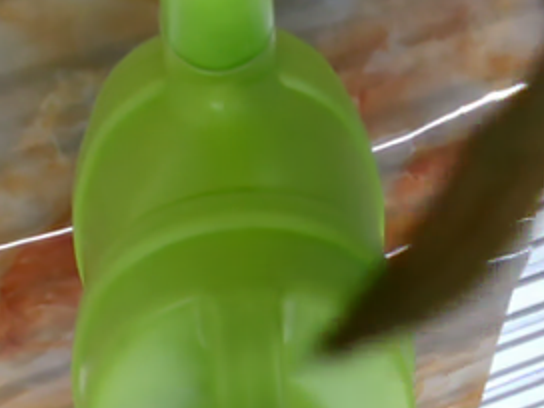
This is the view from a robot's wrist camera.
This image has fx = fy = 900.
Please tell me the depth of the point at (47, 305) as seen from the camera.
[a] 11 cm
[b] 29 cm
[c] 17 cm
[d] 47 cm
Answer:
d
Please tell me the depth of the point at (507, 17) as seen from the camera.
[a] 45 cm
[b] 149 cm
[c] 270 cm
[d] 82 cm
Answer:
a
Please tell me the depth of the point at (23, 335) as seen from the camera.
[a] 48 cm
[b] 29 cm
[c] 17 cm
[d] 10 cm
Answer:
a
